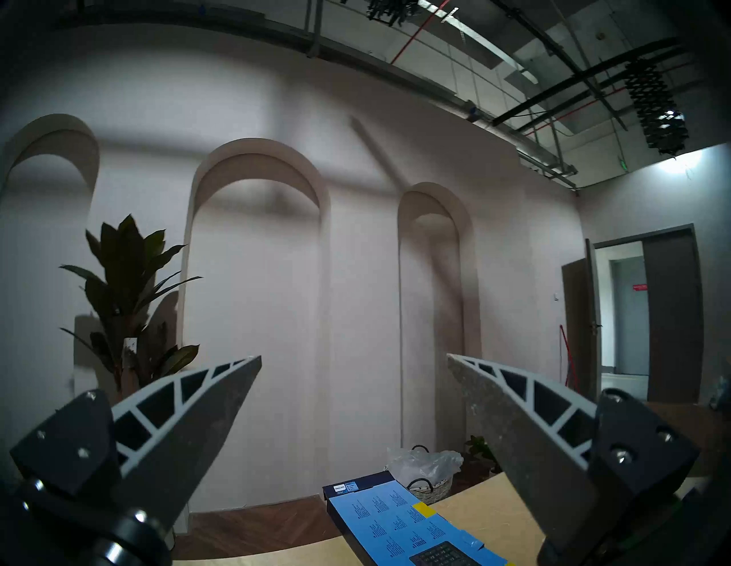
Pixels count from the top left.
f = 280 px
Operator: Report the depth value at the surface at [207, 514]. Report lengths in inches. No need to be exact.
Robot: 52 in
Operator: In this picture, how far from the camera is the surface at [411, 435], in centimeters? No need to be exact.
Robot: 200 cm
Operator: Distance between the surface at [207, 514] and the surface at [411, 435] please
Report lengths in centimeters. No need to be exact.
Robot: 145 cm
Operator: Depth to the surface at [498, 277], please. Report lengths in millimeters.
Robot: 2383 mm
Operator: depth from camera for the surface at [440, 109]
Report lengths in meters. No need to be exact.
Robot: 2.36 m
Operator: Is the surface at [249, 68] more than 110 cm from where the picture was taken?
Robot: yes
